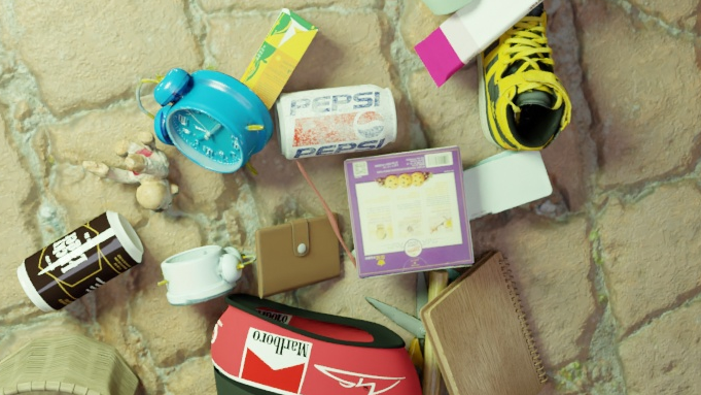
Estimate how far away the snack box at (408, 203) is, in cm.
115.5
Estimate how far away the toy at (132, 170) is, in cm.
110.1
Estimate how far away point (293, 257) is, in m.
1.155
